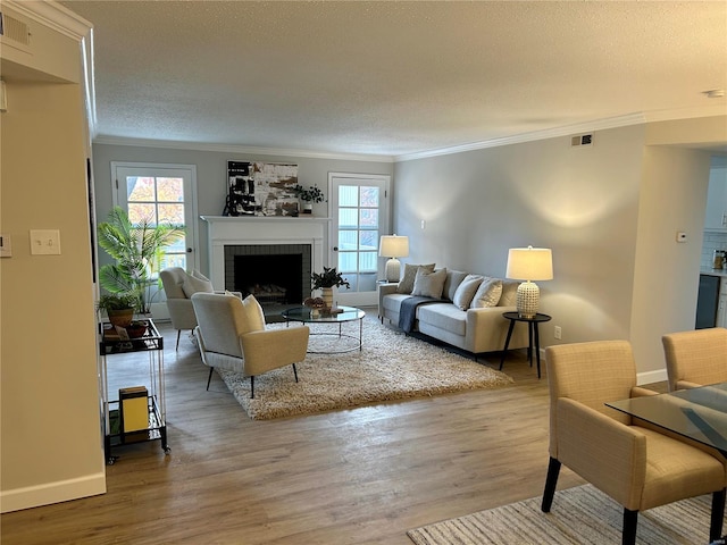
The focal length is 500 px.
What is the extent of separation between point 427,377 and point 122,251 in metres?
3.75

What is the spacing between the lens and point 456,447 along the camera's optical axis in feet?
10.6

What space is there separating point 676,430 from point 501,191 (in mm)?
4074

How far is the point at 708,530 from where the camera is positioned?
239 cm

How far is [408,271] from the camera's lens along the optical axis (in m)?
6.56

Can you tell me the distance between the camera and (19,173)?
2.32m

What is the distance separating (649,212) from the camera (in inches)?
170

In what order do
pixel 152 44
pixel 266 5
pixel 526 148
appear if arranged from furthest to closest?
pixel 526 148
pixel 152 44
pixel 266 5

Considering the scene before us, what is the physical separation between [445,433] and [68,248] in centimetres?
254

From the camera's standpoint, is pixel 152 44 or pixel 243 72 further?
pixel 243 72

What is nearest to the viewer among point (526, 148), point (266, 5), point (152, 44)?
point (266, 5)

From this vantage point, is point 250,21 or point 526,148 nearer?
point 250,21

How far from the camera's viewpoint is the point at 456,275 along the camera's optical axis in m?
6.02

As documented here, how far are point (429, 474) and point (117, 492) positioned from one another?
5.56 ft

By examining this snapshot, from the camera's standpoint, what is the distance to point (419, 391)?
13.7 ft

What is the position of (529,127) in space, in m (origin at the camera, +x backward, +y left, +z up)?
(-4.95, -1.63, 1.42)

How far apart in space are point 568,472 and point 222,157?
568cm

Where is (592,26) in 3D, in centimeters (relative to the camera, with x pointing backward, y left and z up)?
(-226, -103, 110)

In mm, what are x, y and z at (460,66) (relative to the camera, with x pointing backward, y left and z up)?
(-2904, -559, 1187)

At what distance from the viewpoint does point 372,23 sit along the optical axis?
7.48ft

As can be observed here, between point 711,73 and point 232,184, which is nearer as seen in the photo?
point 711,73

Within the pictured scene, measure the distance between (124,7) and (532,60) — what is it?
80.5 inches

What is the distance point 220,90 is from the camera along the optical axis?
3.60 meters
